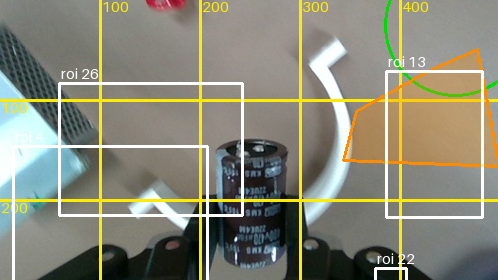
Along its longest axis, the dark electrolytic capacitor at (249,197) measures 5.3cm.
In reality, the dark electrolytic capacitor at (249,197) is 2.7cm wide.
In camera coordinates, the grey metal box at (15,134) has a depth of 25.0cm.
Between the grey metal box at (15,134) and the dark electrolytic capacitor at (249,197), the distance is 19.8cm.
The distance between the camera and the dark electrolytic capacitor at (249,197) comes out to 14.5cm.
